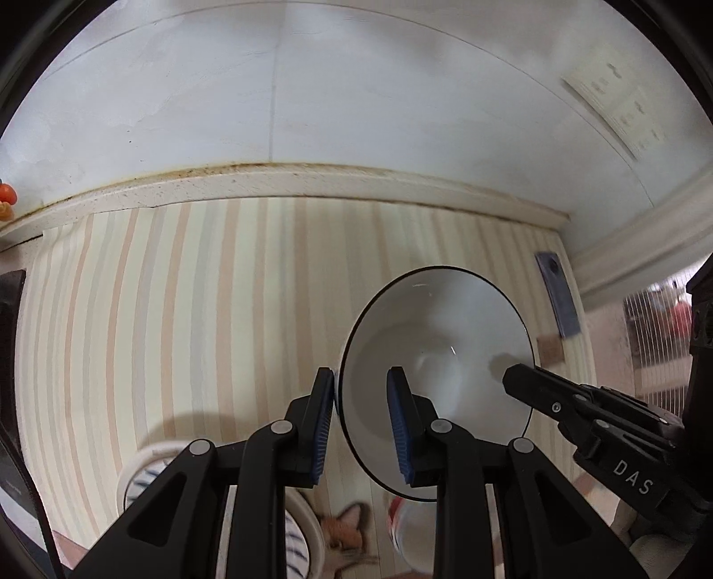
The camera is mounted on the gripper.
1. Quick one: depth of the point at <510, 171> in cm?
31.1 cm
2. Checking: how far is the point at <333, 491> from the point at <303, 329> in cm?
17.6 cm
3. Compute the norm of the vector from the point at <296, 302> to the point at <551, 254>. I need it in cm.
44.9 cm
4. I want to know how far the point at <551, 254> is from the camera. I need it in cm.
40.4 cm
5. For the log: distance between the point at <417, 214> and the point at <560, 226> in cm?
35.1 cm
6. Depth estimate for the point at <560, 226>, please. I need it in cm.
43.3 cm
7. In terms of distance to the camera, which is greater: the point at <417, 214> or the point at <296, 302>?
the point at <417, 214>
